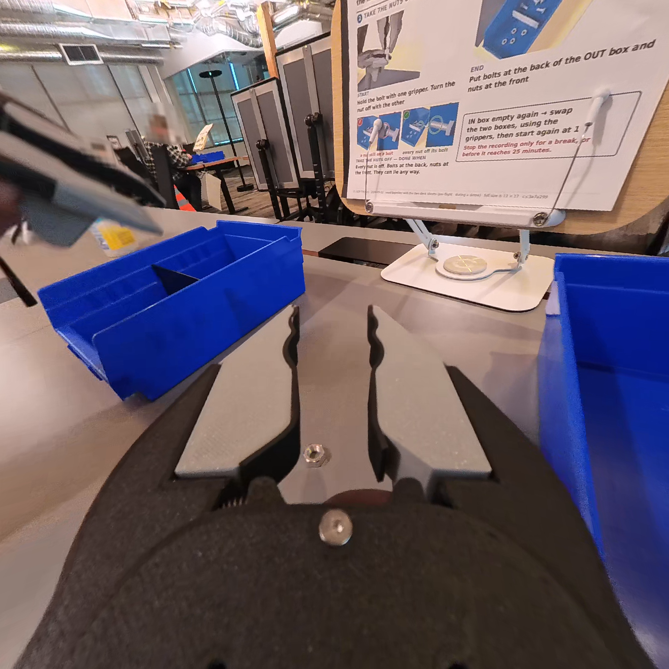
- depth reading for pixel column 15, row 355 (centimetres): 43.7
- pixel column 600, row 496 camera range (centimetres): 18.2
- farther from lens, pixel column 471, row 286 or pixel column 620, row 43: pixel column 471, row 286
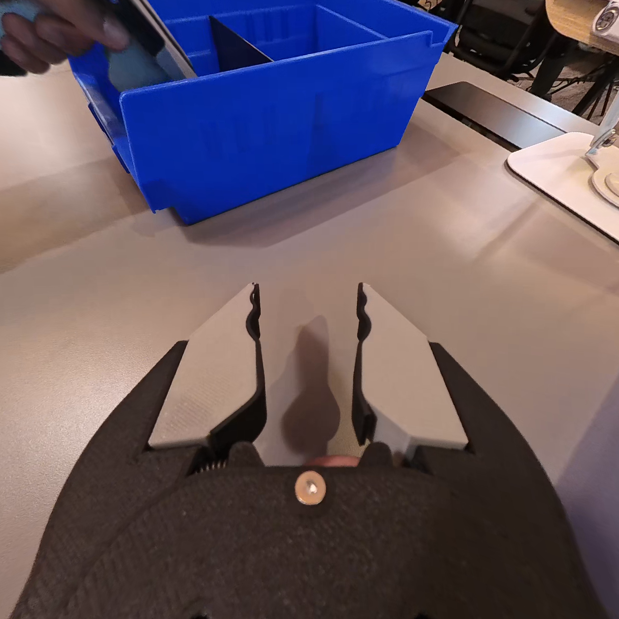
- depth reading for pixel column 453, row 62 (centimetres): 46.1
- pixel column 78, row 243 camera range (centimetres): 21.4
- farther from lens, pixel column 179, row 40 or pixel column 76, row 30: pixel column 179, row 40
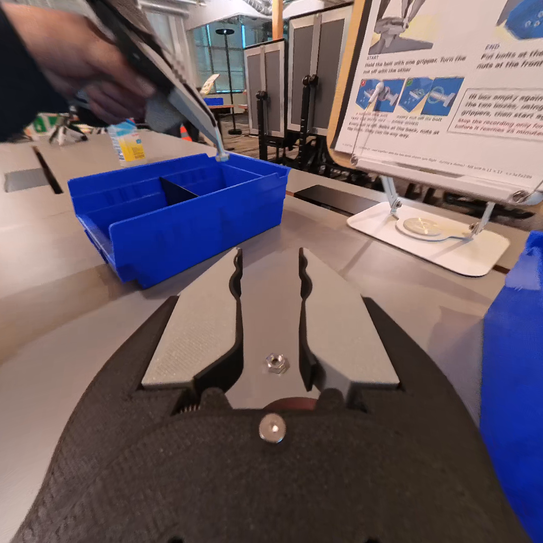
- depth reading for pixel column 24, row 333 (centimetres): 25.3
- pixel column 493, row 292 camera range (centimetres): 29.1
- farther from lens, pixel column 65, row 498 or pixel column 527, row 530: pixel column 527, row 530
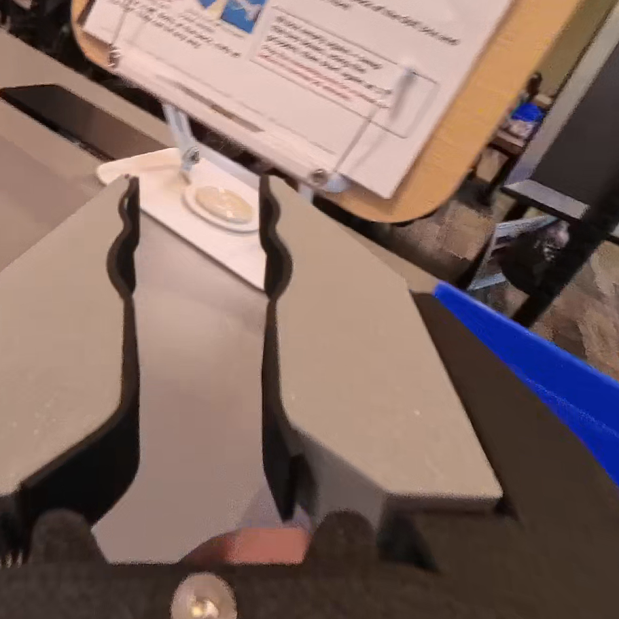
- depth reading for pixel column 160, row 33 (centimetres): 38.5
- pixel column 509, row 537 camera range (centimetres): 6.9
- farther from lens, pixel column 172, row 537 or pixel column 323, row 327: pixel column 172, row 537
